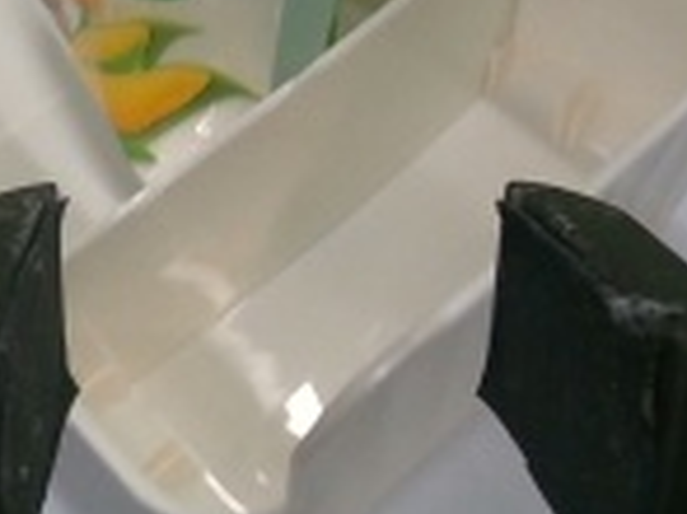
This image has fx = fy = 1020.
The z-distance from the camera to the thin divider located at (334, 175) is 22.6 centimetres.
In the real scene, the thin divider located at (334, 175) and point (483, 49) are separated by 4.9 centimetres, point to point.
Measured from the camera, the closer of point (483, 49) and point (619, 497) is point (619, 497).
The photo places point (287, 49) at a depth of 23.0 centimetres.
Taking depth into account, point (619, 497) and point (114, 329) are 13.8 centimetres apart.
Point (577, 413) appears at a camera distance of 9.0 centimetres.
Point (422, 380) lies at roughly 15.5 centimetres from the camera.
